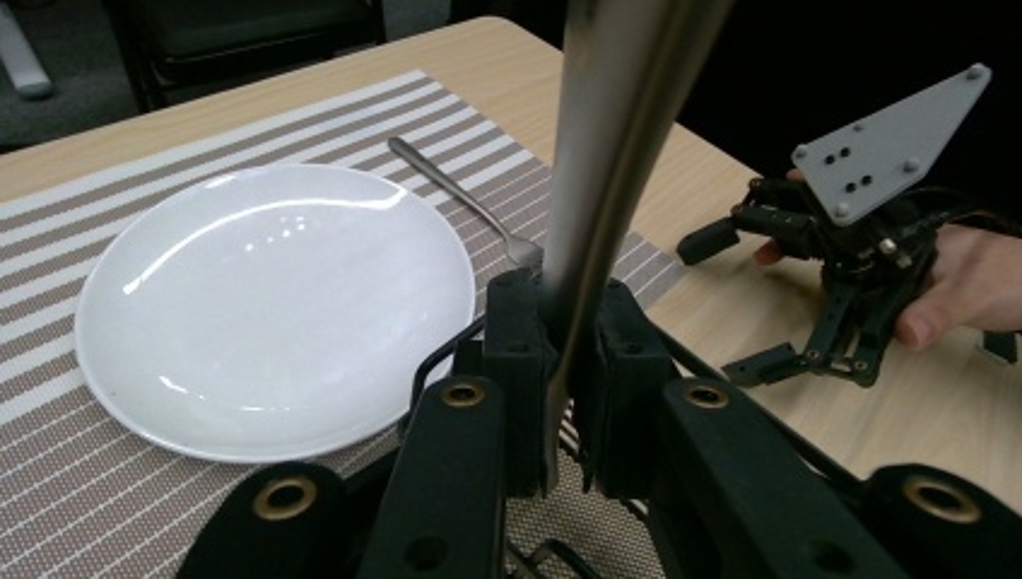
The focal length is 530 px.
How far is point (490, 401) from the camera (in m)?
0.070
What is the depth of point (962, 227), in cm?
29.0
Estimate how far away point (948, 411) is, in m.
0.321
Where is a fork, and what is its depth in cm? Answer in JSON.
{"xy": [466, 201], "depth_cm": 36.5}
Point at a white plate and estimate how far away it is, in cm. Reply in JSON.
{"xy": [271, 300], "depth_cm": 29.1}
